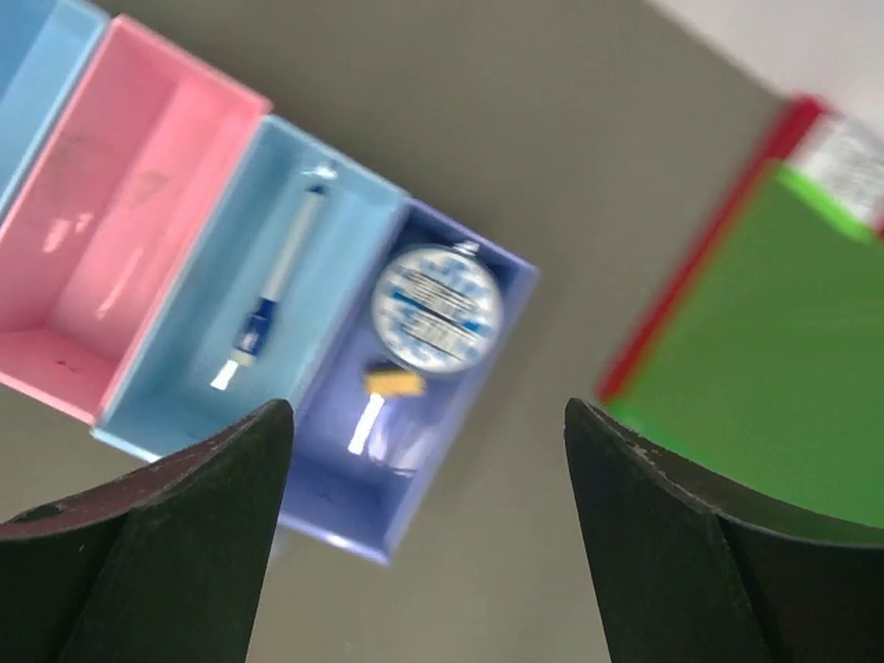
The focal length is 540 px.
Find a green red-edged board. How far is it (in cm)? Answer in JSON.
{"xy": [750, 372], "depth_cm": 36.4}
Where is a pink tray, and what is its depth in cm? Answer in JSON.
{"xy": [155, 130], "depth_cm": 30.1}
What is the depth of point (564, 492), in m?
0.361
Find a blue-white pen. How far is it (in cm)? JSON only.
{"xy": [253, 337], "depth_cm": 31.2}
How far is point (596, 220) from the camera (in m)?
0.349
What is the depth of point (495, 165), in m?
0.337
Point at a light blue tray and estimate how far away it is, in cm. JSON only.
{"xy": [167, 408], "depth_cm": 30.1}
